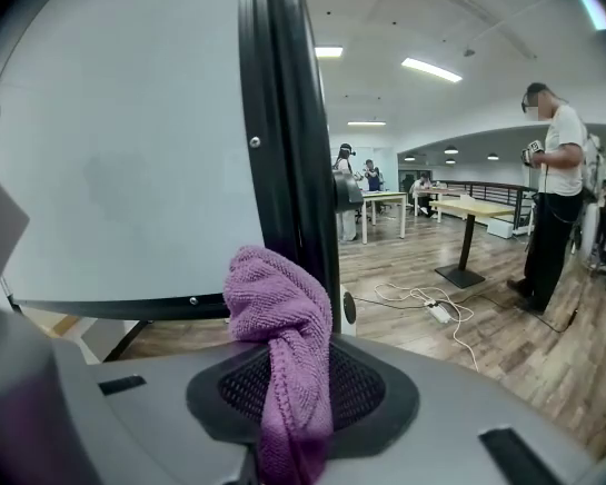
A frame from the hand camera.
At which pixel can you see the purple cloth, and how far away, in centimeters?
(x=278, y=340), 8.5 centimeters
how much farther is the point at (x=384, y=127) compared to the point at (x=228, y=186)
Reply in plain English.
The depth of the point at (x=384, y=127) minus the depth of the point at (x=228, y=186) comes out to 378.4 centimeters.
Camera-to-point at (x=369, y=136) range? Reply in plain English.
Looking through the camera, the point at (x=369, y=136) is about 401.0 centimeters away.
